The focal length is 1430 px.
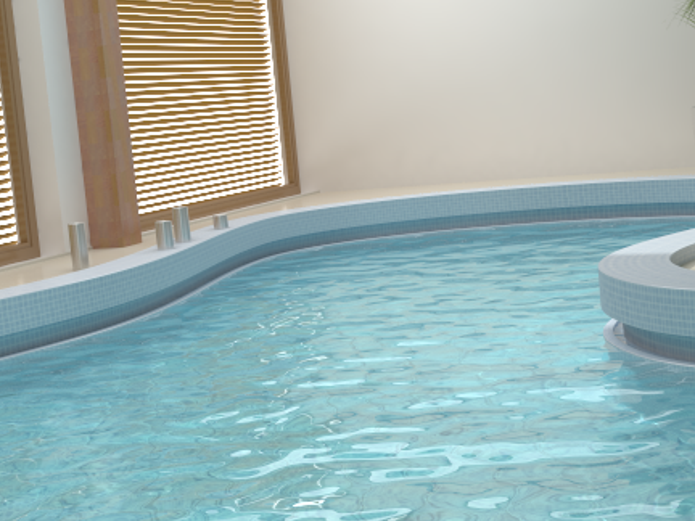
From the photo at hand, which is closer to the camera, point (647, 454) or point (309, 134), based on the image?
point (647, 454)

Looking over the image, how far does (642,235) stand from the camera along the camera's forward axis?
1107 centimetres

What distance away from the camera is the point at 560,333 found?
23.3ft

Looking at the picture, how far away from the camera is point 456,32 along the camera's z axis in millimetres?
15269

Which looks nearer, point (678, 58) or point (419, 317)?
point (419, 317)

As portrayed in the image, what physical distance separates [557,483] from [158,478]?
143 cm

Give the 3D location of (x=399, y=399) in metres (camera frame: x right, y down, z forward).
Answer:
(0.22, 0.58, 5.91)

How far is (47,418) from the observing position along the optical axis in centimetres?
622

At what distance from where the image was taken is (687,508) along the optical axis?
13.3 ft

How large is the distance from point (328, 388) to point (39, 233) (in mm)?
5446

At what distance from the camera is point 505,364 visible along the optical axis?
21.1 feet

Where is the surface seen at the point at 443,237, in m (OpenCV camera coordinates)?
(0.83, -0.20, 12.38)

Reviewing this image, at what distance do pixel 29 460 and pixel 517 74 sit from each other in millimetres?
10453

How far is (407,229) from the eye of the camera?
1296 centimetres

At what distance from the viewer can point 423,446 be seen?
5.09 m

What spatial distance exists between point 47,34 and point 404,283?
3.59 metres

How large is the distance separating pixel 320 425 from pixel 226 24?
33.5 ft

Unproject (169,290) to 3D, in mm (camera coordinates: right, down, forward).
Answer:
(-1211, 202, 9806)

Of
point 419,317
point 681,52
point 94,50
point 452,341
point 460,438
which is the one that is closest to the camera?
point 460,438

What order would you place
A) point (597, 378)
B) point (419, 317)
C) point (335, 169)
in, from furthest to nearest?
point (335, 169)
point (419, 317)
point (597, 378)

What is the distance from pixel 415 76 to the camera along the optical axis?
50.8 ft

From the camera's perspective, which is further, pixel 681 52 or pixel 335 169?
pixel 335 169

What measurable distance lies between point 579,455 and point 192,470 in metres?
1.37
